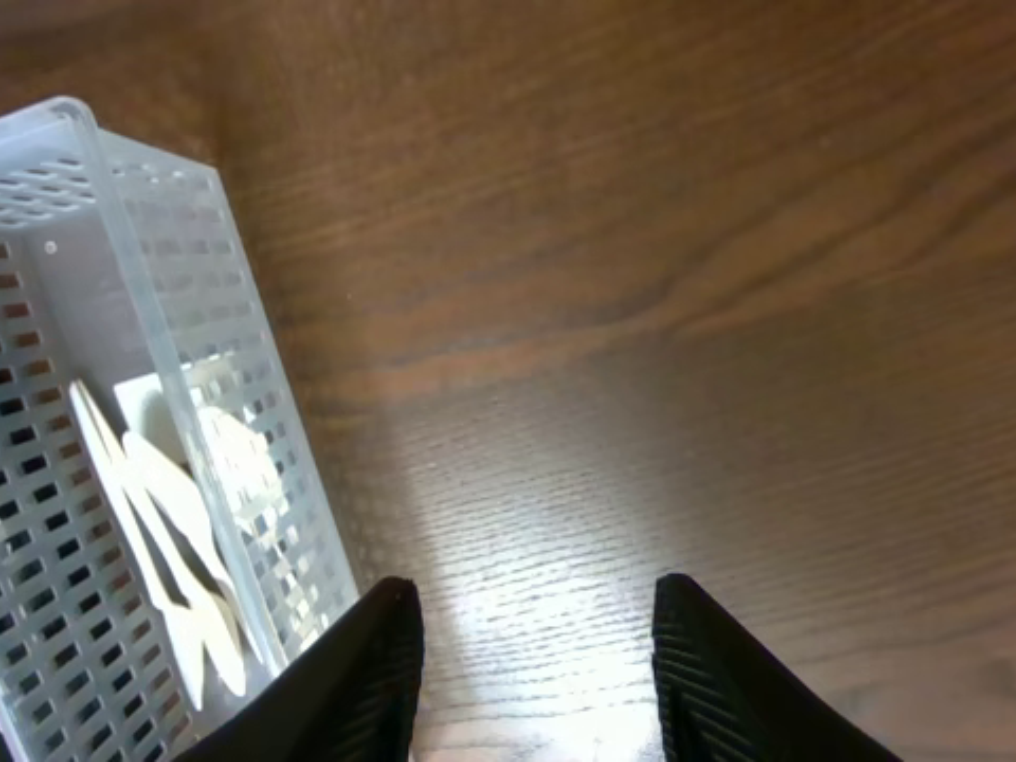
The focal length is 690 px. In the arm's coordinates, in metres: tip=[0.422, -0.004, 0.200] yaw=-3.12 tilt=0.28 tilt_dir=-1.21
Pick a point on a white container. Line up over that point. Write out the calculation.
White container: at (53, 267)
Where the gripper would land: (574, 379)
Error right in the image ≈ -0.241 m
Error up in the image ≈ 0.048 m
Image right, in the arm's axes = (cos(yaw), sin(yaw)) = (cos(-3.12), sin(-3.12)) = (-1.000, -0.022)
Image up, in the arm's axes = (-sin(yaw), cos(yaw)) = (0.022, -1.000)
Move = error right · image right + error up · image up = -0.241 · (-1.000, -0.022) + 0.048 · (0.022, -1.000) = (0.242, -0.043) m
Target = tip + move = (0.422, -0.004) + (0.242, -0.043) = (0.664, -0.047) m
Length of the move = √(0.242² + (-0.043)²) = 0.246 m
Lined up before the move (within 0.02 m)? 0.246 ≥ 0.02, so no
